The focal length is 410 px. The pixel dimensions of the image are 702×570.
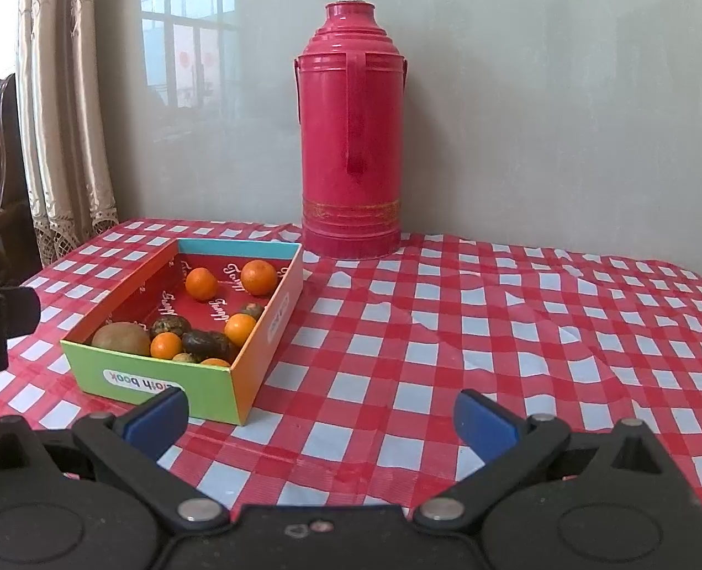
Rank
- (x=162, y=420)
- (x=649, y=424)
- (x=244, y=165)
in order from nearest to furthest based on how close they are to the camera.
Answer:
(x=162, y=420)
(x=649, y=424)
(x=244, y=165)

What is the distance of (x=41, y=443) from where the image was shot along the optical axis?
62 millimetres

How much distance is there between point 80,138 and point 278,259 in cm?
55.2

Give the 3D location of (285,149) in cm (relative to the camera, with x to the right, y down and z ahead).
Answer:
(-10.9, -23.2, 67.1)

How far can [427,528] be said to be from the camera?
5.2cm

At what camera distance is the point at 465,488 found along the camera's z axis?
62 mm

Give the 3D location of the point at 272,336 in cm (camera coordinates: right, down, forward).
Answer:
(-7.0, 4.6, 36.0)

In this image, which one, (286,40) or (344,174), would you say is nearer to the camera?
(344,174)

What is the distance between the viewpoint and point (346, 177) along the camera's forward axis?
51.8 centimetres

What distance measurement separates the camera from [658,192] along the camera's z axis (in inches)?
21.56

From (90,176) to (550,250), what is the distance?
0.868 meters

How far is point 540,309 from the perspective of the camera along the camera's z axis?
0.448 meters

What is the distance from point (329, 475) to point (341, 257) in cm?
35.5

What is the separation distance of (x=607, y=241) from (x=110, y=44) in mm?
1025

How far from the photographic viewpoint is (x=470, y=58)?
1.789ft

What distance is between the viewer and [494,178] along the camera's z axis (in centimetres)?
61.7

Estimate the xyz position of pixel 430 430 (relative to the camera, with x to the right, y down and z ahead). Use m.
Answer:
(0.061, 0.108, 0.291)

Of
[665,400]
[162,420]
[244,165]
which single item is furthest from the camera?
[244,165]

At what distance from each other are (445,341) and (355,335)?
0.090 m

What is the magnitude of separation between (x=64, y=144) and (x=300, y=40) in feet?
1.637

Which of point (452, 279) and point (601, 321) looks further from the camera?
point (452, 279)

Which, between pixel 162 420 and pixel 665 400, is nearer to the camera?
pixel 162 420

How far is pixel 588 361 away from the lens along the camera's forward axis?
356mm
